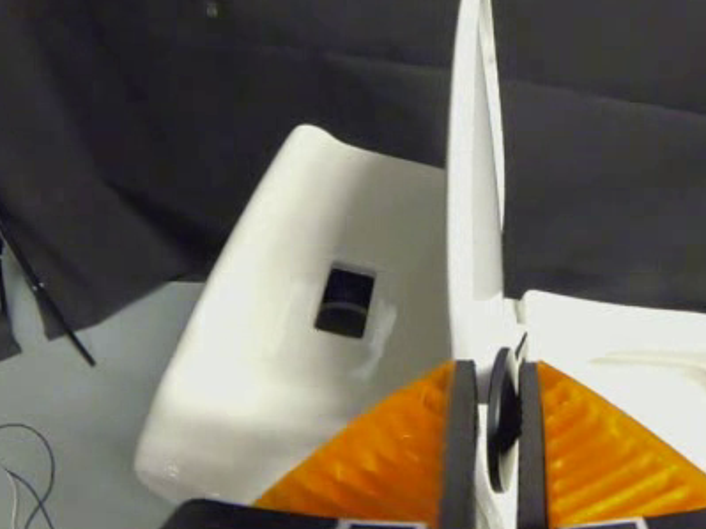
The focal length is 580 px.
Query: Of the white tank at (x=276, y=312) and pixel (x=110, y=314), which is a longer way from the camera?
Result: pixel (x=110, y=314)
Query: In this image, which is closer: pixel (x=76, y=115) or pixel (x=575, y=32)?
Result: pixel (x=575, y=32)
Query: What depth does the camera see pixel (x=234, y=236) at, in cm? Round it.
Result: 40
